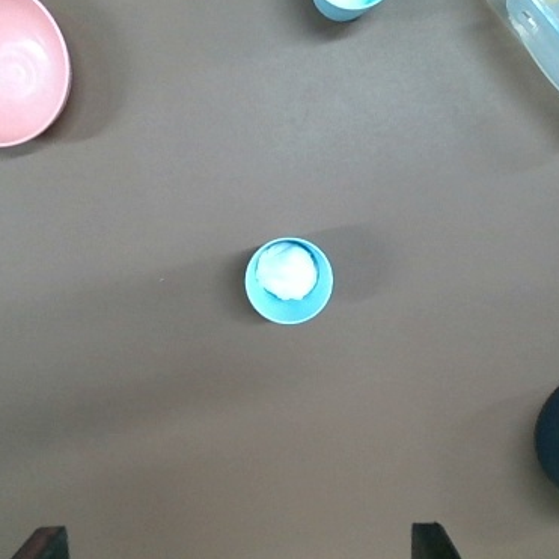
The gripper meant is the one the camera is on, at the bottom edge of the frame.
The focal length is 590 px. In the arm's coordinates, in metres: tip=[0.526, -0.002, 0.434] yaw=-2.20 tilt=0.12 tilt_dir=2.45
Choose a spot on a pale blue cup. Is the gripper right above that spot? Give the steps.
Pale blue cup: at (279, 311)
Where the gripper would land: (268, 280)
Gap right in the picture: about 0.010 m
Gap up in the picture: about -0.030 m
Picture right, in the arm's axes = (cos(yaw), sin(yaw)) = (cos(-2.20), sin(-2.20)) = (-0.589, -0.808)
Picture up, in the arm's axes = (-sin(yaw), cos(yaw)) = (0.808, -0.589)
Move = gap right * picture right + gap up * picture up = 0.010 * (-0.589, -0.808) + (-0.030) * (0.808, -0.589) = (-0.030, 0.010) m
New position = tip + move = (0.526, -0.002) + (-0.030, 0.010) = (0.496, 0.008) m
Length of the move = sqrt((-0.030)^2 + 0.010^2) = 0.032 m
Lined up (within 0.02 m)? 0.032 >= 0.02, so no
